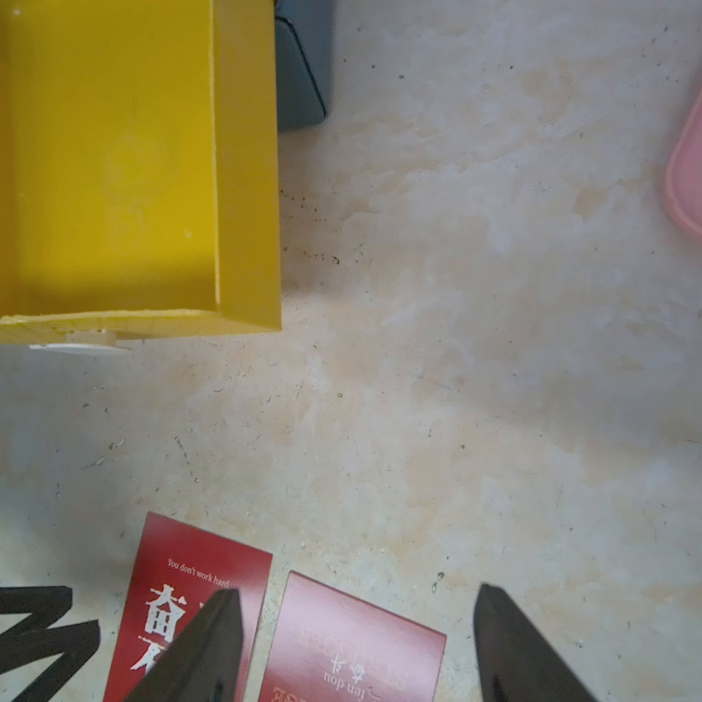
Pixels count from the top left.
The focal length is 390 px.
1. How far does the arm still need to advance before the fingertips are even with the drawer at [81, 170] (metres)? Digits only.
0.190
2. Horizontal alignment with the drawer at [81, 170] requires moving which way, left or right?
left
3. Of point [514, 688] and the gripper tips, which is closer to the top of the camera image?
the gripper tips
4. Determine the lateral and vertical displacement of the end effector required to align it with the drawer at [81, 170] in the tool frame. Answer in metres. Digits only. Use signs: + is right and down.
-0.165, -0.084
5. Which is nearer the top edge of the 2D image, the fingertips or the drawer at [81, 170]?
the drawer at [81, 170]
